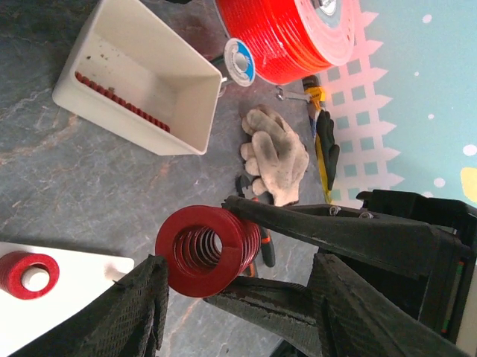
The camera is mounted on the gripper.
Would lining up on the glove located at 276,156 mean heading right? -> Yes
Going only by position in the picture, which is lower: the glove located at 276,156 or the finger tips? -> The finger tips
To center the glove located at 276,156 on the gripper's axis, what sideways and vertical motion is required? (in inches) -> Right 1.9 in and down 3.7 in
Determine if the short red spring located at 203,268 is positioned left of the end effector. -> Yes
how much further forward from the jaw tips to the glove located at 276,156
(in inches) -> 14.5 in
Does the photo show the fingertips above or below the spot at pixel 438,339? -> Above
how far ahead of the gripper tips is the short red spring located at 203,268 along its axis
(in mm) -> 10 mm
